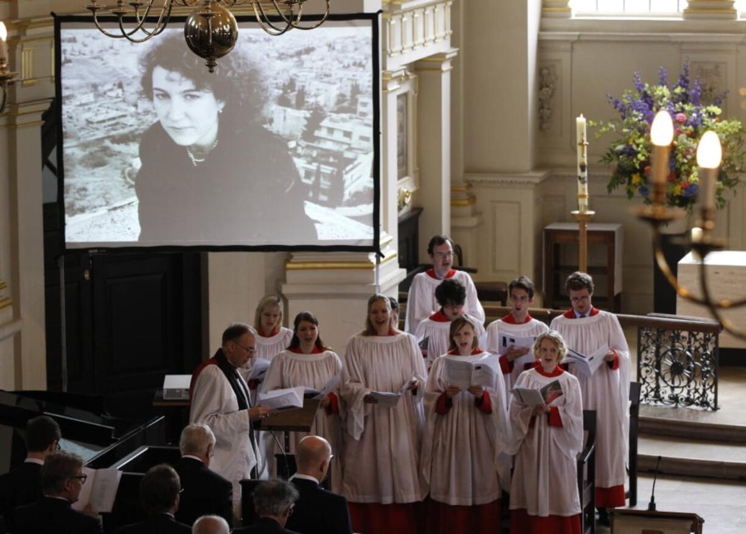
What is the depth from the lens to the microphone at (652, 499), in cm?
1125.4
